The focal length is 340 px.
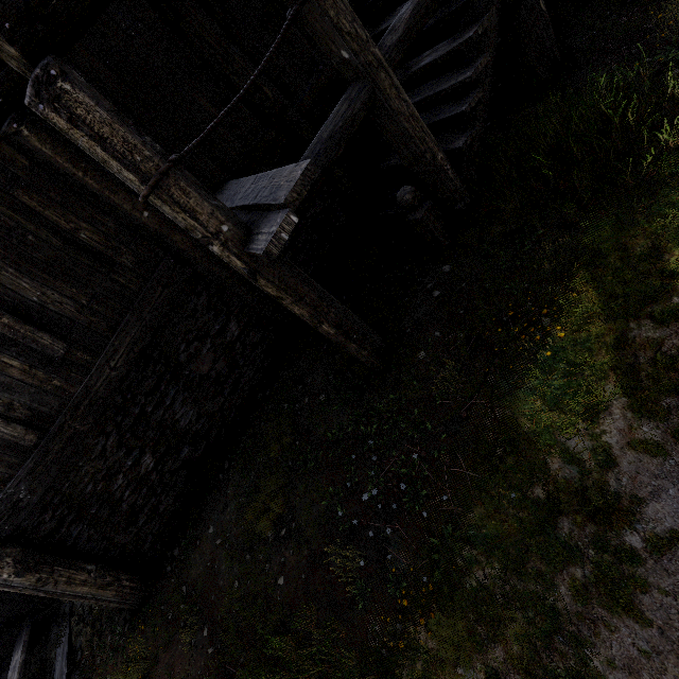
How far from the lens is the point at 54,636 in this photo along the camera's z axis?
21.9 feet

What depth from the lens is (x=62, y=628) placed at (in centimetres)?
664

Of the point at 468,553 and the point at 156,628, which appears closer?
the point at 468,553

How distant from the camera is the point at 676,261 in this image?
2598mm

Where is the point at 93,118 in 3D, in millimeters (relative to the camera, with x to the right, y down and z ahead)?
(-1804, -1625, 2494)

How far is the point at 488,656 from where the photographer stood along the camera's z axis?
2.37 meters

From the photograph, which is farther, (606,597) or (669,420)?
(669,420)

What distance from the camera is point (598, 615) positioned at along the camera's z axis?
2074 millimetres

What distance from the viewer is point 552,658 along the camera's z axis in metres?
2.13

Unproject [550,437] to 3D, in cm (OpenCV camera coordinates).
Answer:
(170, 79, 275)

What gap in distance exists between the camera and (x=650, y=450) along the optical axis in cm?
224

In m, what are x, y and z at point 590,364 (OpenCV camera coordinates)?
(2.02, 0.20, 2.73)

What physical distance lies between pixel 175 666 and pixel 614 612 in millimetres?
5402

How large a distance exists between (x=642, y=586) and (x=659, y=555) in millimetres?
208

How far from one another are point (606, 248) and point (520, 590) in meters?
2.99

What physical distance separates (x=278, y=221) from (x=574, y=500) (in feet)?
10.3

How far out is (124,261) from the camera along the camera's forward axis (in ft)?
15.4

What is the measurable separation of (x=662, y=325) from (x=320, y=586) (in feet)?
13.1

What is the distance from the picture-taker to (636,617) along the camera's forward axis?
6.48 feet

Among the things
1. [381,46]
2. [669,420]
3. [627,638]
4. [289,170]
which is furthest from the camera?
[381,46]

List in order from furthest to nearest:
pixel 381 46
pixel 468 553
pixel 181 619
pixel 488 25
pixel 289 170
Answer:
pixel 181 619 → pixel 488 25 → pixel 381 46 → pixel 289 170 → pixel 468 553

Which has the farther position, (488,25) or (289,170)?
(488,25)

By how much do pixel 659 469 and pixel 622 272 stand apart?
1669 mm
